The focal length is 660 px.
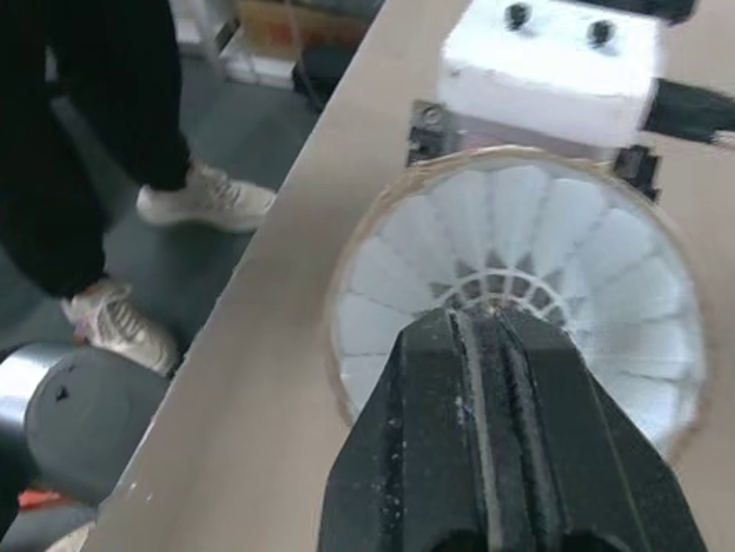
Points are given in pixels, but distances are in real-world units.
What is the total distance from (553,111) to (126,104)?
3.175ft

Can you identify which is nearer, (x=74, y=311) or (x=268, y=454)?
(x=268, y=454)

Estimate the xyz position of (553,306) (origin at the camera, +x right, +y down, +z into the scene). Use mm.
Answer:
(39, 7, 134)

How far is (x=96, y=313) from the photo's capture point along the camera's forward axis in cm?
104.6

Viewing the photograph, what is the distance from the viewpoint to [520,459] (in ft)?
0.205

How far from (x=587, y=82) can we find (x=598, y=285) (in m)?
0.043

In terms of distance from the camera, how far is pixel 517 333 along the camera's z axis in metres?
0.078

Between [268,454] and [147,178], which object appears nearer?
[268,454]

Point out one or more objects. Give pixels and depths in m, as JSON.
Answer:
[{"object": "shuttlecock", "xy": [583, 260], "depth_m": 0.134}]

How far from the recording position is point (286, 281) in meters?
0.270

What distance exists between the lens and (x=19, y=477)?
0.372 m

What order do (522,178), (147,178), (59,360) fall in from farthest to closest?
1. (147,178)
2. (59,360)
3. (522,178)

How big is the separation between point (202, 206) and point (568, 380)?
46.03 inches

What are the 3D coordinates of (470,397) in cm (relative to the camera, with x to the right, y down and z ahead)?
(1.1, 1.3, 6.8)

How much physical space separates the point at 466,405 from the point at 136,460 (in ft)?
0.633

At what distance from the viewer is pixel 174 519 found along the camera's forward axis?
0.217 meters

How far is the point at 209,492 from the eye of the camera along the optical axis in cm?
22.2

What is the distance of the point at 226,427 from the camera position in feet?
0.770
